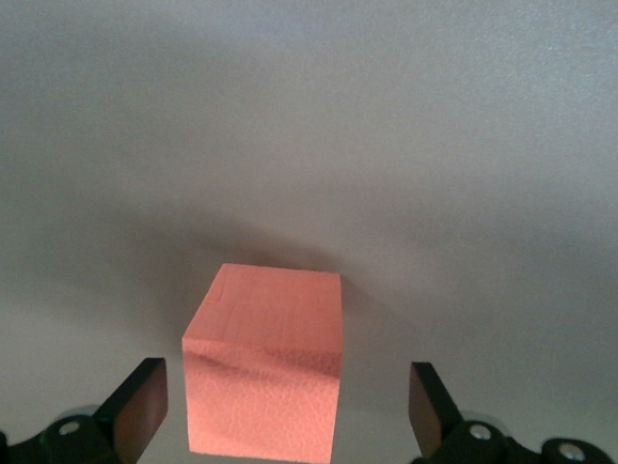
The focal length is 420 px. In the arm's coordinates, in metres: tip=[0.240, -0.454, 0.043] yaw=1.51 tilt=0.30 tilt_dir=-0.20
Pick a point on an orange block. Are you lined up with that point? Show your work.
Orange block: pixel (264, 364)
Spot straight below the gripper: (289, 382)
Offset right in the picture: about -0.006 m
Offset up in the picture: about 0.022 m
Picture right, in the arm's axes = (cos(yaw), sin(yaw)) = (cos(1.51), sin(1.51)) = (0.061, 0.998)
Picture up, in the arm's axes = (-sin(yaw), cos(yaw)) = (-0.998, 0.061)
Move = offset right * picture right + offset up * picture up = -0.006 * (0.061, 0.998) + 0.022 * (-0.998, 0.061) = (-0.022, -0.005) m
New position = tip + move = (0.240, -0.454) + (-0.022, -0.005) = (0.218, -0.459) m
Distance to move = sqrt((-0.022)^2 + (-0.005)^2) = 0.023 m
Lined up (within 0.02 m)? 0.023 >= 0.02, so no
